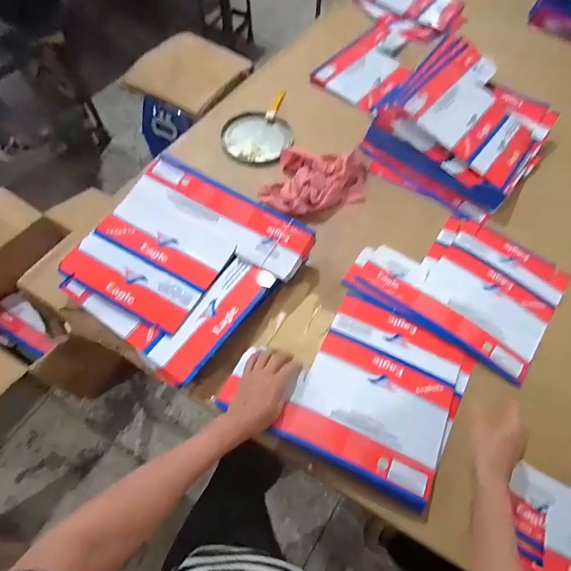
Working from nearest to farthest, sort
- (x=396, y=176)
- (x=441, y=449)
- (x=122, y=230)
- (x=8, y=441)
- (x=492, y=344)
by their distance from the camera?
(x=441, y=449) < (x=492, y=344) < (x=122, y=230) < (x=396, y=176) < (x=8, y=441)

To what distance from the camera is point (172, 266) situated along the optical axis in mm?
691

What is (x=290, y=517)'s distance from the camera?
1.12m

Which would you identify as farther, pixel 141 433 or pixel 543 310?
pixel 141 433

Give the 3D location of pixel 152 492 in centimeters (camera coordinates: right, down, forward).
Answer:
(-14.9, 23.3, 42.8)

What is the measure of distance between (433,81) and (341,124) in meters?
0.25

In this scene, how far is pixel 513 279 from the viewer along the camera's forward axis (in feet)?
2.38

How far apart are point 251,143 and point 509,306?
65.8 cm

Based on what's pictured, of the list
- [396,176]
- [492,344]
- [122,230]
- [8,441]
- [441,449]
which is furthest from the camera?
[8,441]

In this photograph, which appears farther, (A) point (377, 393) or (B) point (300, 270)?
(B) point (300, 270)

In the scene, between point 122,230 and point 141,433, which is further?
point 141,433

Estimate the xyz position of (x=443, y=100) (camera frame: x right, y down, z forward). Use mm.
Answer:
(357, -414, 835)

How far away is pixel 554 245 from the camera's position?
0.99 meters

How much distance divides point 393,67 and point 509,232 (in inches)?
23.00

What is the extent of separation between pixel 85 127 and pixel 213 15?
0.91 meters

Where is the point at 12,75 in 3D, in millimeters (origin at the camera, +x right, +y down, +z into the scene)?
(-1153, -889, 1708)

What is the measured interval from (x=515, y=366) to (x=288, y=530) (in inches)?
33.95

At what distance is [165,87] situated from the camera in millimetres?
1291

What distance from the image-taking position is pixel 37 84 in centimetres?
171.6

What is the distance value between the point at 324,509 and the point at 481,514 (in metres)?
0.81

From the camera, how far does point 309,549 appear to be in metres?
1.09

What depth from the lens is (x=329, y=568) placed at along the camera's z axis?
1060 mm

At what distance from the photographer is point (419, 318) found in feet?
2.24
